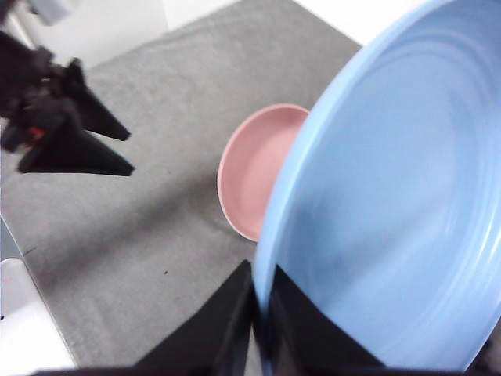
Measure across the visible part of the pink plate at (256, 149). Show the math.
Actual span ≈ 17.6 cm
Edge pixels: (229, 223), (277, 104)
Apparent span = √((277 - 229)² + (223 - 104)²) = 128 px
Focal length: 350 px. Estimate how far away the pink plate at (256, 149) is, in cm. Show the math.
Distance = focal length × actual span / apparent span = 350 × 17.6 / 128 = 48.1 cm
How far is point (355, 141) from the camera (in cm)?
14.6
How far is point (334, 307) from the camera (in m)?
0.166
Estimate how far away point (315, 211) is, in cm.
14.6
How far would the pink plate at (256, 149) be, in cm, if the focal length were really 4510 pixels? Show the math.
Distance = focal length × actual span / apparent span = 4510 × 17.6 / 128 = 620.1 cm
